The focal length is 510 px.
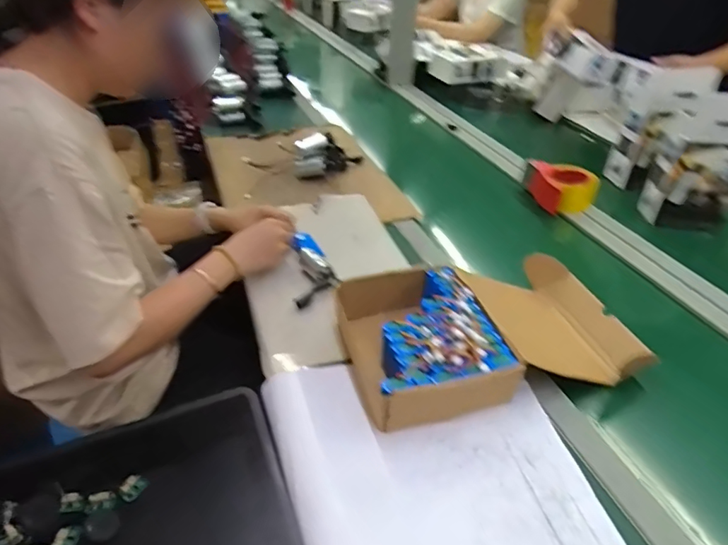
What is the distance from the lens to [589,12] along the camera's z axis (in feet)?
4.913

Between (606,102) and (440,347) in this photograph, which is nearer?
(440,347)

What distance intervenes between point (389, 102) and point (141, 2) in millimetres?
1374

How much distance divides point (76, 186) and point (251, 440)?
1.250 feet

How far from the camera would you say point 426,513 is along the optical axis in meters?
0.511

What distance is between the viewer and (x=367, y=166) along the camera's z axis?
3.869ft

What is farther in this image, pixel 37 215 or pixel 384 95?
pixel 384 95

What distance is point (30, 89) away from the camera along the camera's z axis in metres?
0.610

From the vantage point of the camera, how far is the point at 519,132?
5.346ft

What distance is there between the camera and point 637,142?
108.7 centimetres

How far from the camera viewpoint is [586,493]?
54.1 centimetres

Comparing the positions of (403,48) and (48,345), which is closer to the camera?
(48,345)

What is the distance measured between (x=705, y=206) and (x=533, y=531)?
790 mm

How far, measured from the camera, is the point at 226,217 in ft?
3.143

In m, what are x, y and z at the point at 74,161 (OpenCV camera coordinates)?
(-0.345, -0.133, 0.605)

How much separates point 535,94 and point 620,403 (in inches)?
43.87

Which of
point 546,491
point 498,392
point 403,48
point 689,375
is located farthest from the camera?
point 403,48

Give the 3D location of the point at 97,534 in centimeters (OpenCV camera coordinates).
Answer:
(-31.9, 31.4, 60.9)

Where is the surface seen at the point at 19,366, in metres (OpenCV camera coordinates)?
(-0.527, 0.143, 0.778)

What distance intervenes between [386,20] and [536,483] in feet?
7.324

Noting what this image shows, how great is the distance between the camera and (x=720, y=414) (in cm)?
119.2

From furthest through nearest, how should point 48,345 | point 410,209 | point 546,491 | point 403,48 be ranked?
point 403,48, point 410,209, point 48,345, point 546,491

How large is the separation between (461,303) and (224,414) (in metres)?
0.347
